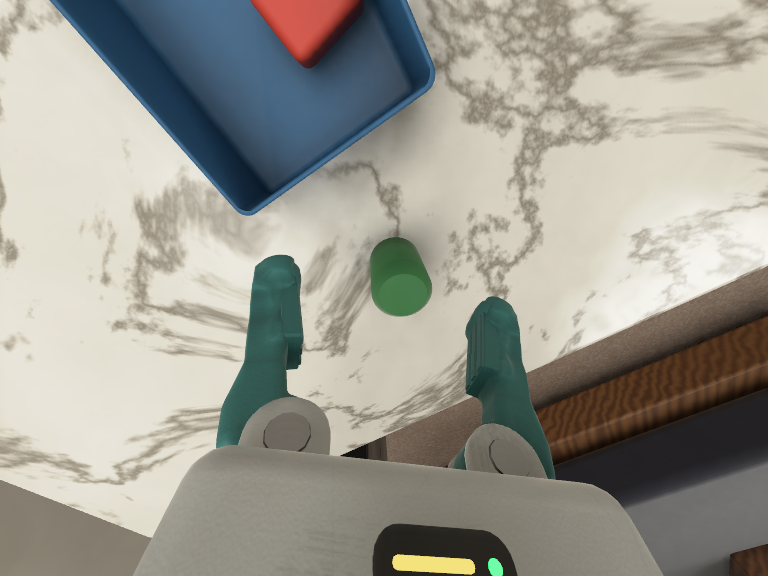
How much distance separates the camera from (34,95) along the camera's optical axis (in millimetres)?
182

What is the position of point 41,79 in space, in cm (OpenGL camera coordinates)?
(-21.3, 12.9, -17.9)

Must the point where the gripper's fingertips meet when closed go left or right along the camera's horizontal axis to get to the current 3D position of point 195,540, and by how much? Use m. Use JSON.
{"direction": "left", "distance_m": 0.024}

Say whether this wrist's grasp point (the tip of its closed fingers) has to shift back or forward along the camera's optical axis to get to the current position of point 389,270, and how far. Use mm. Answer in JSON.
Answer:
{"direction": "forward", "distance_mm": 73}

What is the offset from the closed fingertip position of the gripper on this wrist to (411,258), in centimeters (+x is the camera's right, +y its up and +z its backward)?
(1.8, 2.5, -8.4)

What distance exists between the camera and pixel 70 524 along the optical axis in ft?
3.90

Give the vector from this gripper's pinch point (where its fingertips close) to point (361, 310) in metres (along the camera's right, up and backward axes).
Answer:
(-0.024, -0.018, -0.154)

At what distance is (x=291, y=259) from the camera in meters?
0.11

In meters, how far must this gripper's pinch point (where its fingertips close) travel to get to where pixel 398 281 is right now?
0.07

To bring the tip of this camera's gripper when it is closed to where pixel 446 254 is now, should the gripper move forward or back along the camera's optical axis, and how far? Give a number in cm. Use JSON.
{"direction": "forward", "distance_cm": 13.1}

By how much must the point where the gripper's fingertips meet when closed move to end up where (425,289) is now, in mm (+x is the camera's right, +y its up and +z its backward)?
(27, 3, -77)

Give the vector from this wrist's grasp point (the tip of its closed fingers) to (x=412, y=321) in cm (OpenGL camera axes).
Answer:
(2.6, -3.0, -16.4)

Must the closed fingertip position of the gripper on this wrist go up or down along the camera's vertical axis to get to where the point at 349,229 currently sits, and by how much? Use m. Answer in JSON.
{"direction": "up", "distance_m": 0.052}

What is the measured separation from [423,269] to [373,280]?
0.118 feet

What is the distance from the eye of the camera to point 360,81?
0.19 m

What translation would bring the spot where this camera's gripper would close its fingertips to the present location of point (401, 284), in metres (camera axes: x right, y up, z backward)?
(0.010, 0.006, -0.074)

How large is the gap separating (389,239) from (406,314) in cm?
6.8

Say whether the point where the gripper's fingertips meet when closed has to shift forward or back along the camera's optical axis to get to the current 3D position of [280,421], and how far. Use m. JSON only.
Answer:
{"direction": "back", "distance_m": 0.062}

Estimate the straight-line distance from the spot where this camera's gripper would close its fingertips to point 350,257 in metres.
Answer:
0.13
